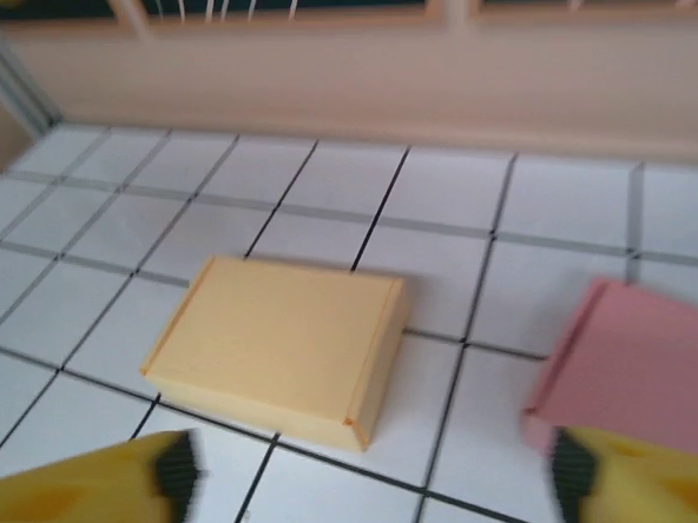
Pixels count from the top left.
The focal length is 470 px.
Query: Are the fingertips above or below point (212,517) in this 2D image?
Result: above
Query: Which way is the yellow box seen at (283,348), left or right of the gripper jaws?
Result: left
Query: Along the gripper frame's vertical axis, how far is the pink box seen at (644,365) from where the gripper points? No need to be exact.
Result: down: 0.07 metres
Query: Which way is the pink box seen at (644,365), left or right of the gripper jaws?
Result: right
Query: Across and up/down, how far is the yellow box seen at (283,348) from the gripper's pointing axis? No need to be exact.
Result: left: 0.05 metres, down: 0.09 metres
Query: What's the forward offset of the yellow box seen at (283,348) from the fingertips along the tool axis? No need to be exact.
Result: 0.17 metres
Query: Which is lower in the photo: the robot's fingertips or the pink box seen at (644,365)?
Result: the robot's fingertips
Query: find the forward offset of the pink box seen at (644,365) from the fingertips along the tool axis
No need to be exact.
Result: 0.13 metres
